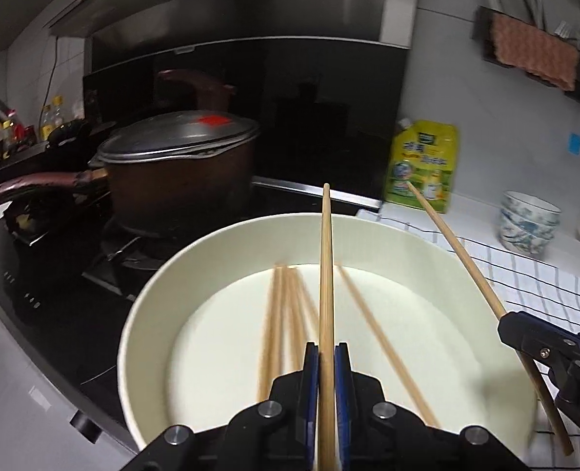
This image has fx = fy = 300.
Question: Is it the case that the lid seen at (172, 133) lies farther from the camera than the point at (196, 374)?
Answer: Yes

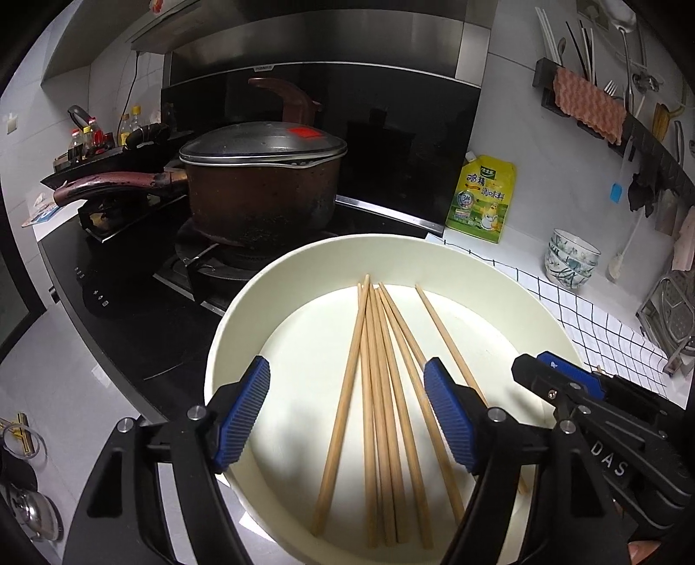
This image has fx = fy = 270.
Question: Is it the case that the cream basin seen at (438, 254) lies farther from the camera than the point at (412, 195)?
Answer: No

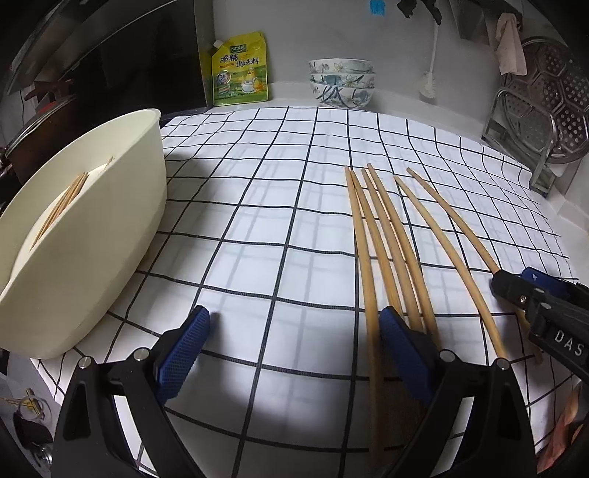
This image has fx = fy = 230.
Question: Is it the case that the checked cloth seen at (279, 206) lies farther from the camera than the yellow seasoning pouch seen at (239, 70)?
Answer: No

